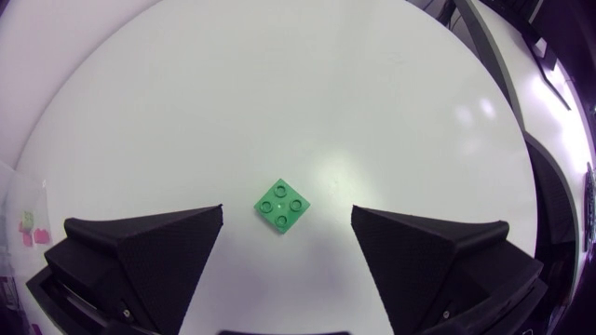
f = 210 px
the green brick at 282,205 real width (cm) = 3
